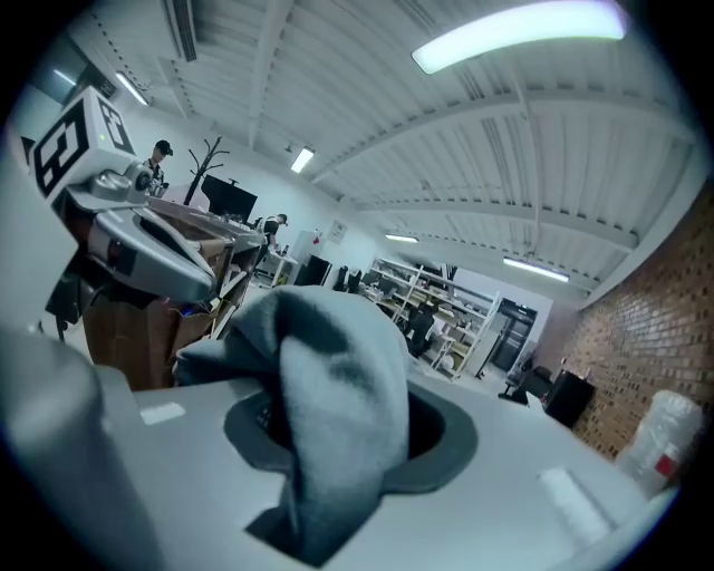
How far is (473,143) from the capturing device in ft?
4.027

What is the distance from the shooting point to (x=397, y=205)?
123.67 inches

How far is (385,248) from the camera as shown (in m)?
4.602

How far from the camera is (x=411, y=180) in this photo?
2.340 m

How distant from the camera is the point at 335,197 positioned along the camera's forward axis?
3.864m
